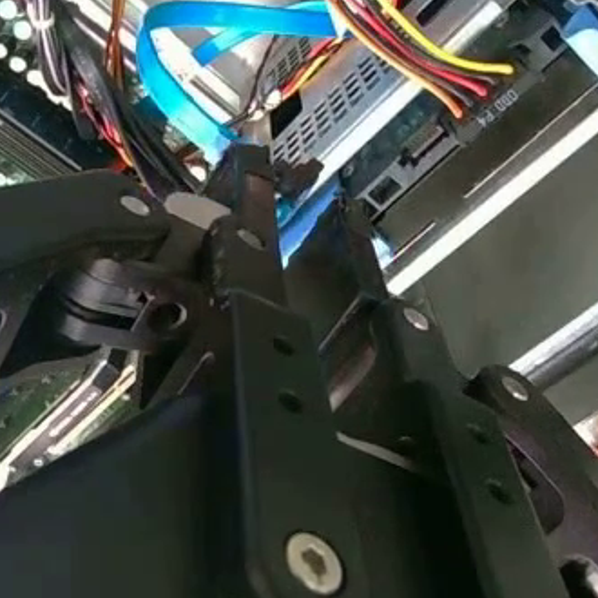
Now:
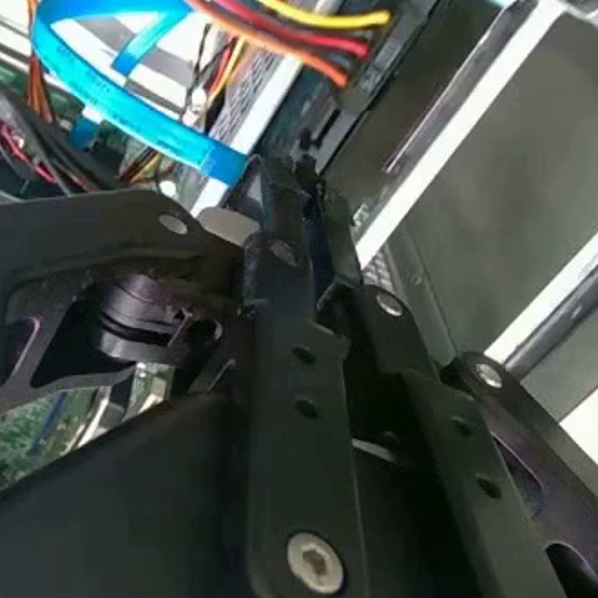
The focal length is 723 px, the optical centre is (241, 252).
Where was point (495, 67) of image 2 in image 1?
[577, 130]
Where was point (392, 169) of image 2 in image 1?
[468, 198]
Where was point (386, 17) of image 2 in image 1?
[510, 69]
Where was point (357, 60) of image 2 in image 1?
[477, 99]
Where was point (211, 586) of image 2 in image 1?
on the gripper
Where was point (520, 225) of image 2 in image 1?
[530, 268]
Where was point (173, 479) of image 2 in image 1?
on the gripper
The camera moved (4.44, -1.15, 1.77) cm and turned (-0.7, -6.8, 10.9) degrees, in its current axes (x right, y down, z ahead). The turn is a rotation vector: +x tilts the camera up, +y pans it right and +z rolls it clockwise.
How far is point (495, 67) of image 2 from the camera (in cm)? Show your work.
Same point in image 1: (577, 130)
Lens distortion: small
Corrected for the turn = (577, 130) rotated by (0.7, 6.8, -10.9) degrees = (656, 39)
Disparity in x = 656 − 495 = 161 px
Pixels from centre = 656 − 241 = 415 px
Depth = (focal length × move right − pixels from centre × move ahead) ÷ disparity = (723 × 4.44 − 415 × 1.77) ÷ 161 = (3210.12 − 734.55) ÷ 161 = 2475.57 ÷ 161 = 15.4 cm
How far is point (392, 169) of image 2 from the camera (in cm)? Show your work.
Same point in image 1: (468, 198)
Lens distortion: small
Corrected for the turn = (468, 198) rotated by (0.7, 6.8, -10.9) degrees = (550, 134)
Disparity in x = 550 − 392 = 158 px
Pixels from centre = 550 − 241 = 309 px
Depth = (focal length × move right − pixels from centre × move ahead) ÷ disparity = (723 × 4.44 − 309 × 1.77) ÷ 158 = (3210.12 − 546.93) ÷ 158 = 2663.19 ÷ 158 = 16.9 cm
